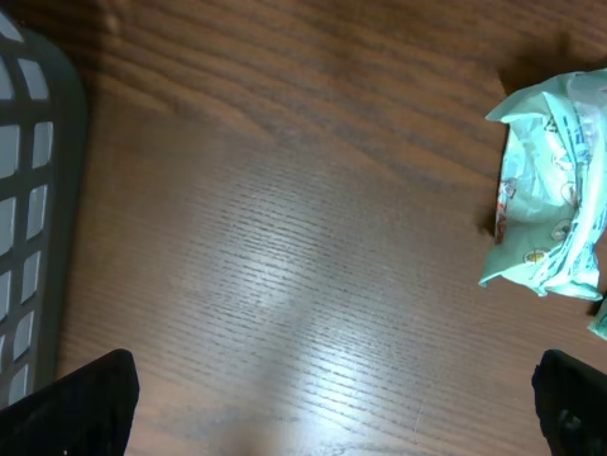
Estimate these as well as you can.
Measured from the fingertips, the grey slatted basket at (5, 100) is 16.5 centimetres away.
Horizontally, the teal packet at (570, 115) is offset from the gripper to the right.
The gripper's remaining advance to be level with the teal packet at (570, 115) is 11.5 centimetres.
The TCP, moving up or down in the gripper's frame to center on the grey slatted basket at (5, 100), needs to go 4.7 centimetres up.
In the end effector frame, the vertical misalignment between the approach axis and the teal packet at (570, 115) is 3.7 centimetres up.
